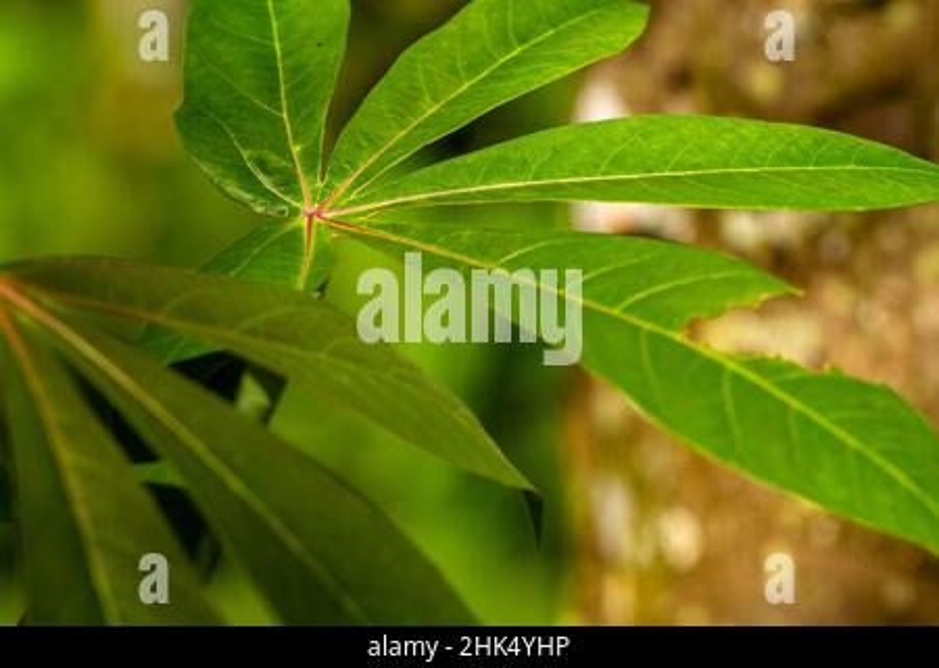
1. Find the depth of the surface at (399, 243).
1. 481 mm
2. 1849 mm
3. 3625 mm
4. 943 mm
1
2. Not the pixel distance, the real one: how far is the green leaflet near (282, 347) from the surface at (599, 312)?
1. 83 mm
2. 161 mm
1
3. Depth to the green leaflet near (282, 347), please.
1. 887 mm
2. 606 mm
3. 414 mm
3
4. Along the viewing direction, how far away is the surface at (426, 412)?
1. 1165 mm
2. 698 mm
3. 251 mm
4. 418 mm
4
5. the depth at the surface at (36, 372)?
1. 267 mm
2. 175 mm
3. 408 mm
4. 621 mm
3
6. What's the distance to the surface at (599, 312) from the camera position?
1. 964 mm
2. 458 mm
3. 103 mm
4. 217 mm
2
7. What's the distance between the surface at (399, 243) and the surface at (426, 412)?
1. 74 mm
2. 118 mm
1
